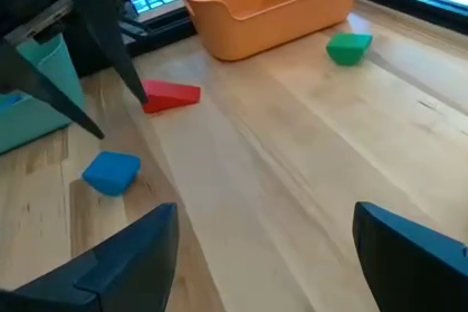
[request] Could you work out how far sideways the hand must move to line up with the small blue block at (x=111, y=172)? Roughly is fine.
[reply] left 11 centimeters
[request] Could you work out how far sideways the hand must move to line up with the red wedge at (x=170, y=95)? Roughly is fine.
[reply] left 8 centimeters
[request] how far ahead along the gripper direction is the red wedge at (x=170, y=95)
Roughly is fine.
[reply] approx. 27 centimeters
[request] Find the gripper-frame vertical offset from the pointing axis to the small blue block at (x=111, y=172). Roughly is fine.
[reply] down 6 centimeters
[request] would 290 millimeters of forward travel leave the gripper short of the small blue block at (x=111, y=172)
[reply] no
